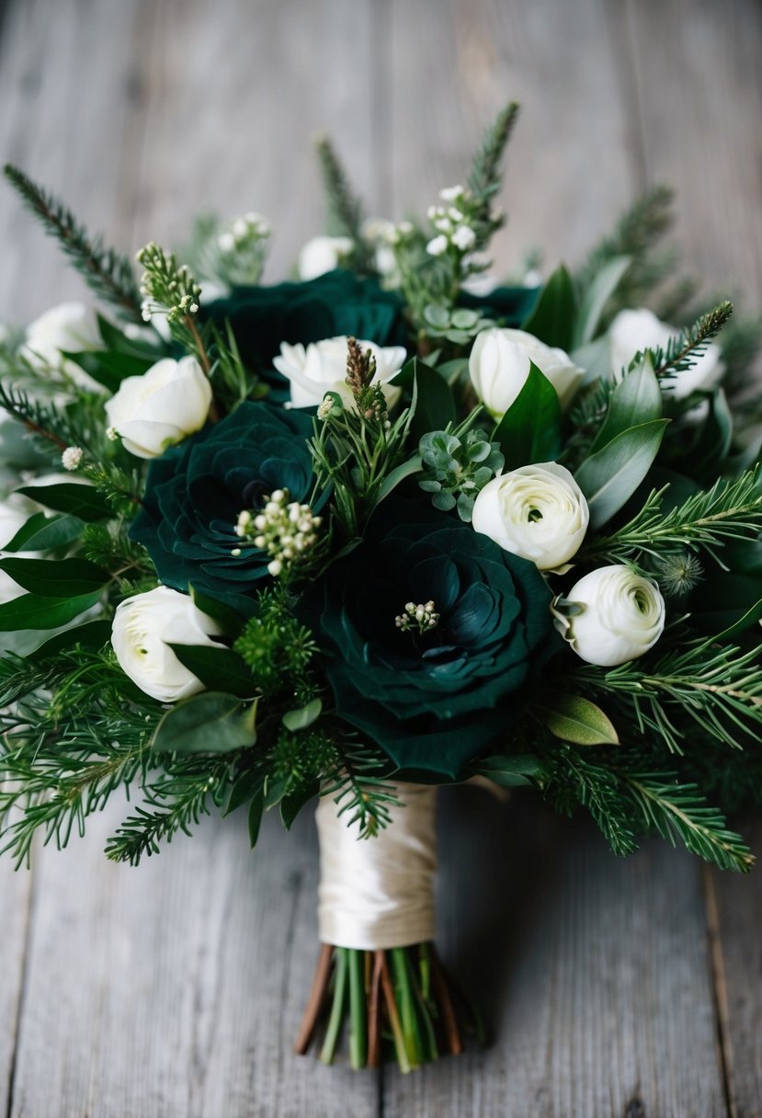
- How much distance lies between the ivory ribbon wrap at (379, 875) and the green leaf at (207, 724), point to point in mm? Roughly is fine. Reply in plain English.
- 148 millimetres
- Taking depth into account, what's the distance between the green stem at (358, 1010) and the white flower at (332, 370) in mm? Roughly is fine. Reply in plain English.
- 280 millimetres or so.
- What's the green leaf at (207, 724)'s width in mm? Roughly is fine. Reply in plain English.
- Roughly 21 millimetres.
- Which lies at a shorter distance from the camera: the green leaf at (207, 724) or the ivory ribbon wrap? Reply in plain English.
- The green leaf sits closer.
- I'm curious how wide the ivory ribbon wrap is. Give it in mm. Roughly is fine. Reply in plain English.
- Around 52 millimetres, I'd say.
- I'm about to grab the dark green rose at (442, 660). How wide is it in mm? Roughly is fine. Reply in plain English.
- Around 99 millimetres across.
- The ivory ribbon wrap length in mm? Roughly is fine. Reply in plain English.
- I'd say 75 millimetres.
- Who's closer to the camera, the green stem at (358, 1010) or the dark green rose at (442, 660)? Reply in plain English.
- The dark green rose is nearer the lens.
